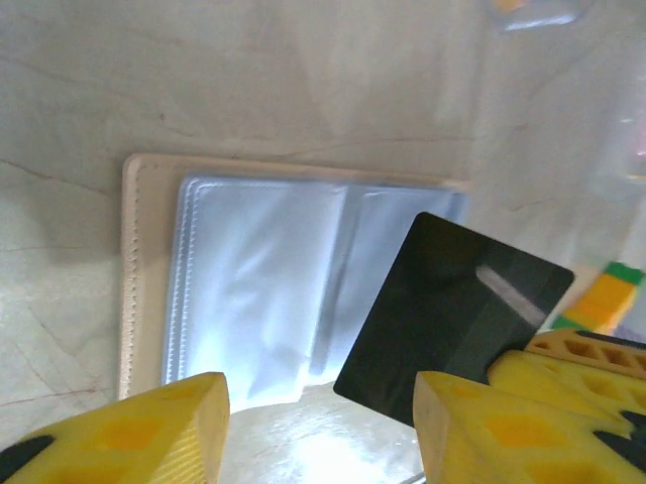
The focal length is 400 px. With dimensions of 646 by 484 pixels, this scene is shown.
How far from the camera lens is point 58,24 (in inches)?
3.51

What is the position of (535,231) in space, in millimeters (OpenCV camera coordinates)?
(154, -8, 278)

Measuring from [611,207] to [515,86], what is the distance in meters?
0.23

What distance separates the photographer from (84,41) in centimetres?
9.3

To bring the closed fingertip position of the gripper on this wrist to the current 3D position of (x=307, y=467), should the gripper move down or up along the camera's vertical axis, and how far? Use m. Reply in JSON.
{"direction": "down", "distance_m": 0.094}

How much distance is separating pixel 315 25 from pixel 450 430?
0.12 m

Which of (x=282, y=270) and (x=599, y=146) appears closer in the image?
(x=282, y=270)

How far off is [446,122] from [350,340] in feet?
0.36

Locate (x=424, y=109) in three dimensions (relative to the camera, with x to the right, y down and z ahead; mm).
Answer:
(45, -57, 167)

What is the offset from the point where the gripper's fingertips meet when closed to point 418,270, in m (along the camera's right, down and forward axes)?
(0.035, -0.026, 0.047)

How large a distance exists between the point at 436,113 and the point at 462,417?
13.8 cm

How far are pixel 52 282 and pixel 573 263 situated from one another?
0.39 meters

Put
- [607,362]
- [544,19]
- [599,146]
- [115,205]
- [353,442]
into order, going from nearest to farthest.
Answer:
1. [115,205]
2. [607,362]
3. [544,19]
4. [353,442]
5. [599,146]

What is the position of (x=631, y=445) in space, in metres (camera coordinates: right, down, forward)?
(0.048, 0.031, 0.060)

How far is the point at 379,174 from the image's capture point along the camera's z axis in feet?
0.55

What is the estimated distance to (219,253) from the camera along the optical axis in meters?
0.14

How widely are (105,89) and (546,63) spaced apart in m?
0.21

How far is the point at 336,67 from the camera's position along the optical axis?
0.14 meters

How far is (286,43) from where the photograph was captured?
0.398 ft

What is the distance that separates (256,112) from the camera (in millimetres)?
125

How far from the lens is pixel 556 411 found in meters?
0.07

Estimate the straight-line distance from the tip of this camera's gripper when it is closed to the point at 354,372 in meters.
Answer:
0.07

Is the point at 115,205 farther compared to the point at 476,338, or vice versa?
the point at 476,338

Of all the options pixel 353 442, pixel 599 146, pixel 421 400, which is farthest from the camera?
pixel 599 146

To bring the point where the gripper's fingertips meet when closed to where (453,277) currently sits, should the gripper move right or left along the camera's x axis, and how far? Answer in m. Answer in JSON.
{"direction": "right", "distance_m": 0.046}

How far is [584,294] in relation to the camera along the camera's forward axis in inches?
15.79

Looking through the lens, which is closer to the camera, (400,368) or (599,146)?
(400,368)
